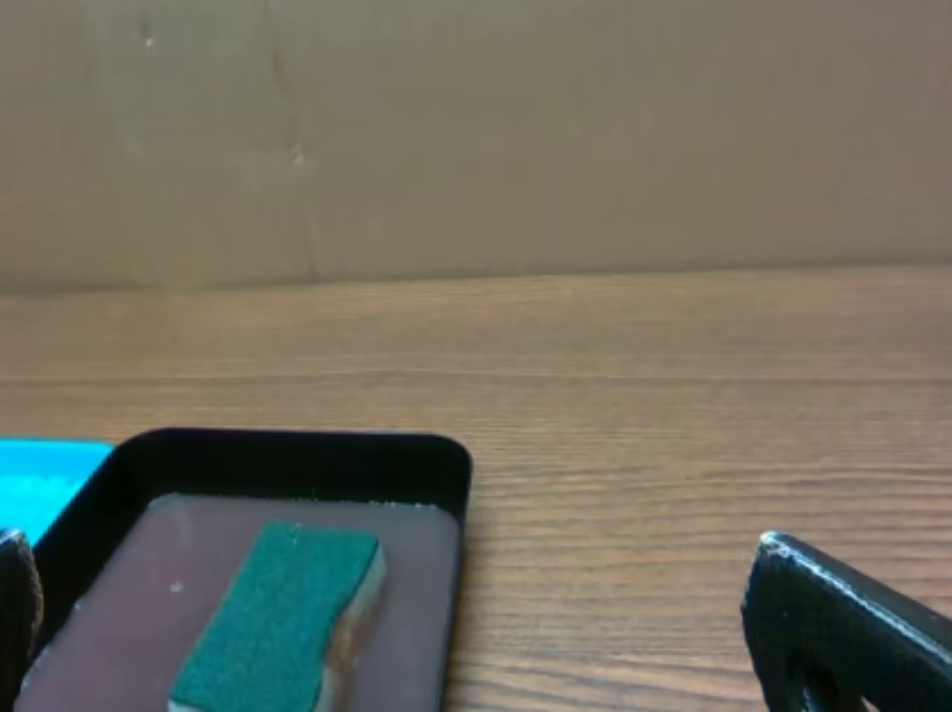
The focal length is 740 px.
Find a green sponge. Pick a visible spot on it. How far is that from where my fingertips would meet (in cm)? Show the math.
Where the fingertips would meet: at (385, 570), depth ≈ 9.5 cm
Green sponge: at (274, 642), depth ≈ 27.5 cm
Forward = object depth - fingertip depth = 27.5 - 9.5 = 18.0 cm
Right of the fingertips ≈ -4.2 cm
Down from the fingertips ≈ 9.3 cm
Distance = √(forward² + right² + down²) = √(18.0² + (-4.2)² + 9.3²) = 20.7 cm
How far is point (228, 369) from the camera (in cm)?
53.3
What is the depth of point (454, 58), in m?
0.55
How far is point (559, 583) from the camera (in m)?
0.32
